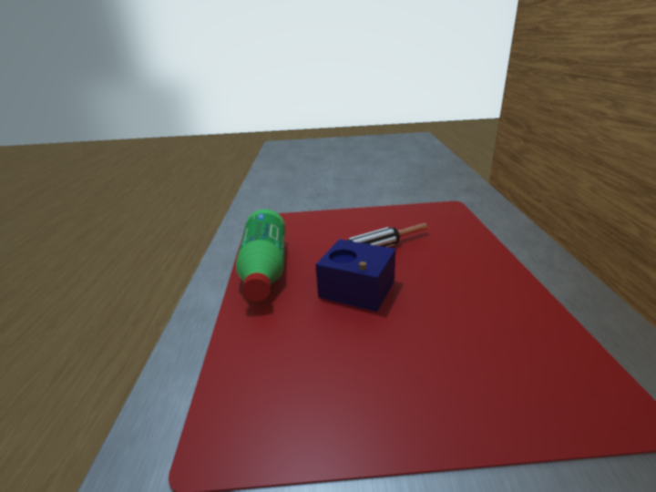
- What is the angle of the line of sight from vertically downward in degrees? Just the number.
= 61
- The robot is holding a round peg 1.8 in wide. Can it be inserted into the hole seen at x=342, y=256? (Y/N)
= N
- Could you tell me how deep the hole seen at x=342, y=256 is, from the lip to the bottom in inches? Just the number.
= 0.3
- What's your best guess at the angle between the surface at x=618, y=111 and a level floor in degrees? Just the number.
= 90
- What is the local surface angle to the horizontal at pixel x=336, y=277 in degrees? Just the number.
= 90
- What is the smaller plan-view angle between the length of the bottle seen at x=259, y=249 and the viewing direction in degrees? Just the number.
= 3
